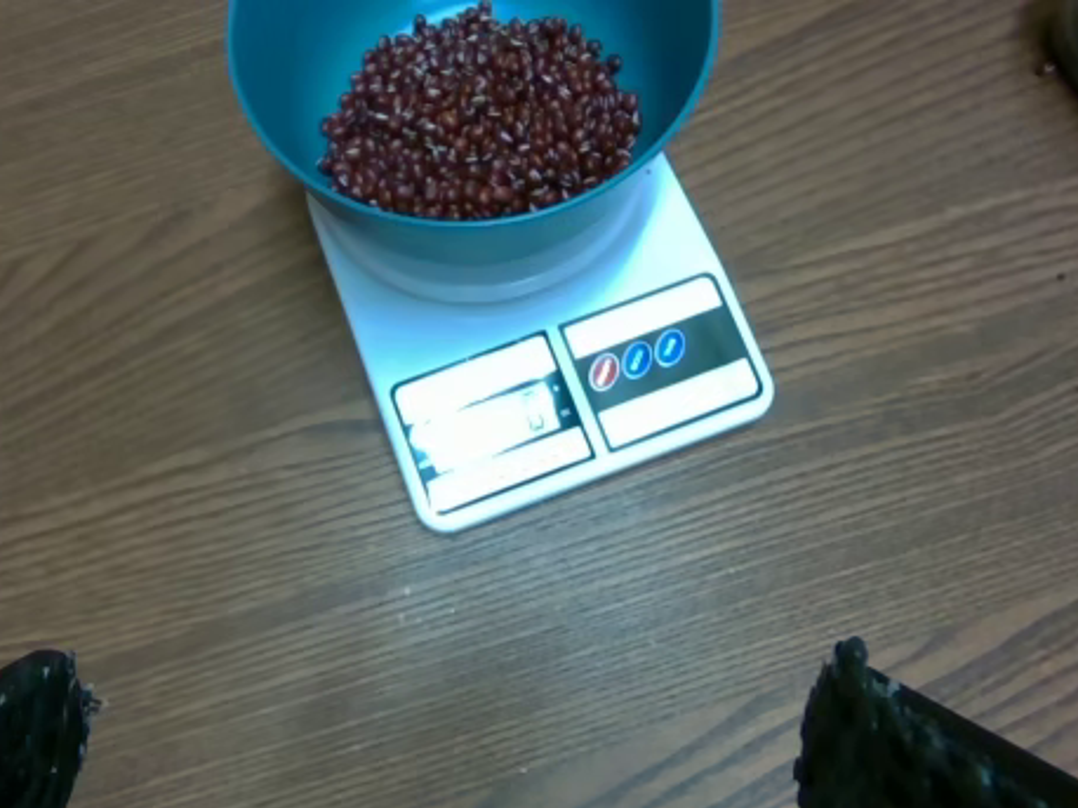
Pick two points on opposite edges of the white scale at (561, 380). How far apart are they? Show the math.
Real size ≈ 15.1 cm
Opposite edges: (367, 370), (712, 250)
Apparent size = √((712 − 367)² + (370 − 250)²) = 365 px
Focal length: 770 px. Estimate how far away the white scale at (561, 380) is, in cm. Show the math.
Depth = focal length × real size / apparent size = 770 × 15.1 / 365 = 31.9 cm
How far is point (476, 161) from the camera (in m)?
0.291
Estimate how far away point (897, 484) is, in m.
0.308
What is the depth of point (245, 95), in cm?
25.4
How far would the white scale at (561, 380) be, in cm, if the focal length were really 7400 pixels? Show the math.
Depth = focal length × real size / apparent size = 7400 × 15.1 / 365 = 306.1 cm
